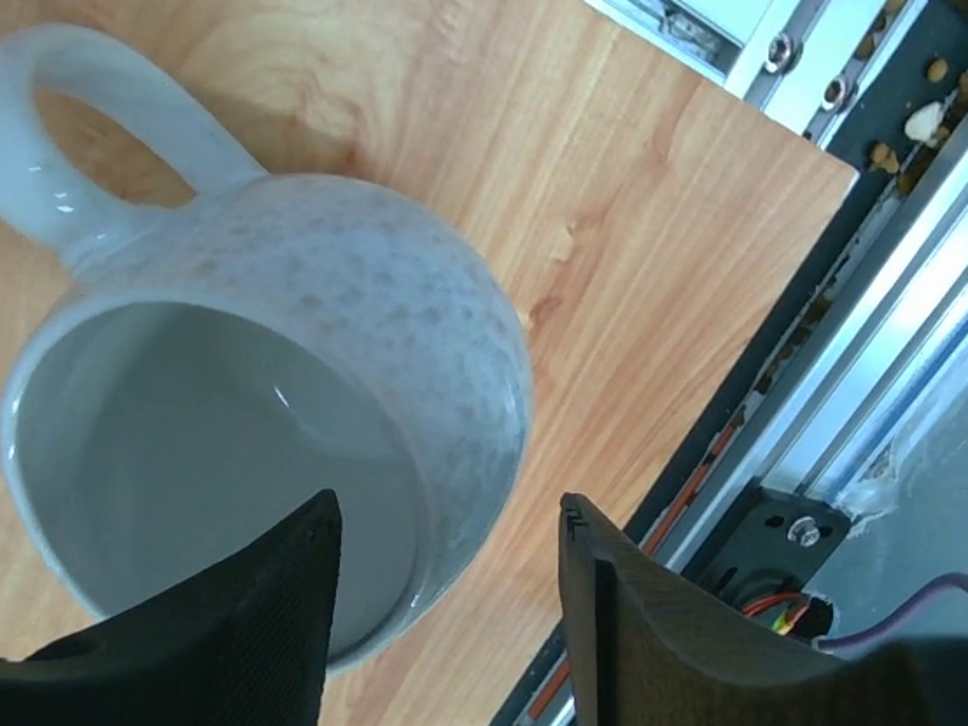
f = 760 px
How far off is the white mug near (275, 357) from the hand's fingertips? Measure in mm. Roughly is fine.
74 mm

